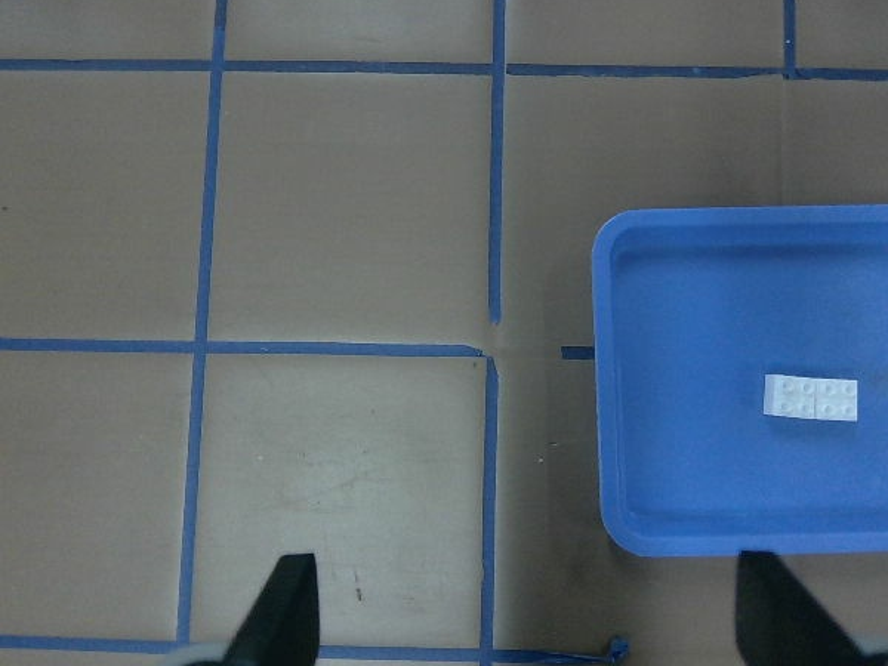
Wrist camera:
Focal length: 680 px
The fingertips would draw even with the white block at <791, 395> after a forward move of 37.0 cm.
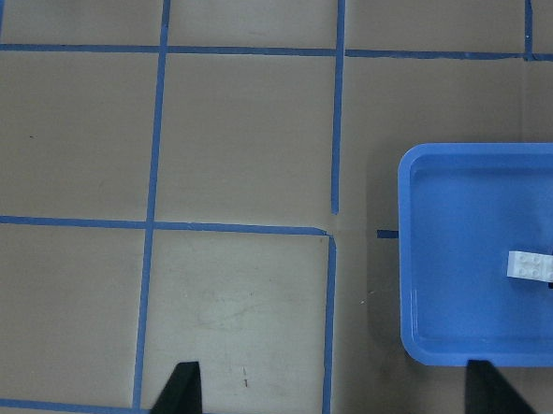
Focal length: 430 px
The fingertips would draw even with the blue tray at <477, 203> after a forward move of 39.2 cm.
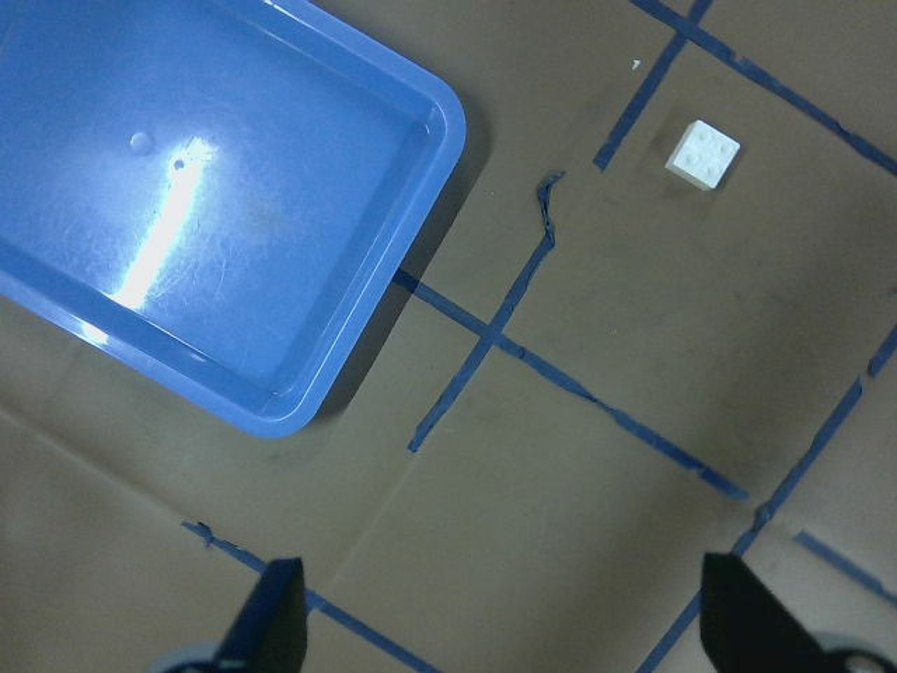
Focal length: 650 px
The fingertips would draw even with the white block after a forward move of 26.8 cm.
